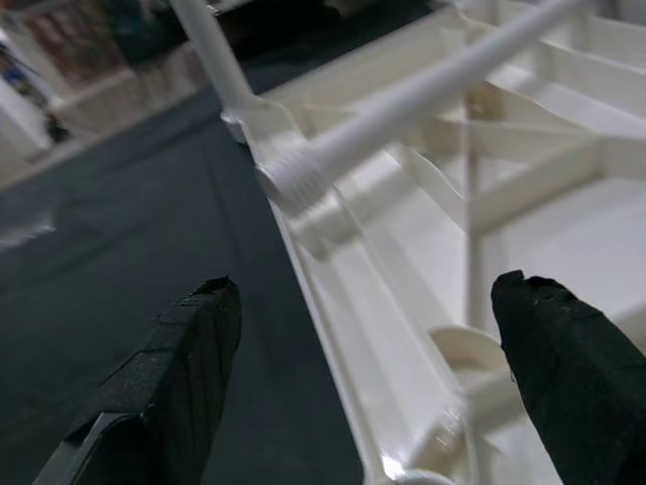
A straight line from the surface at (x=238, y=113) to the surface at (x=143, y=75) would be 66.6 centimetres long.
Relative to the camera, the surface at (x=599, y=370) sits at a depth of 6.5 centimetres.
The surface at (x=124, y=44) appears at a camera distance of 96.2 centimetres.
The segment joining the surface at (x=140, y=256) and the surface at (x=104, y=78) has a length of 79.1 centimetres.
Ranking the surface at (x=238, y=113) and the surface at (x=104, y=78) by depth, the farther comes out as the surface at (x=104, y=78).
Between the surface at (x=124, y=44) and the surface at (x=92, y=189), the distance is 56.4 centimetres.
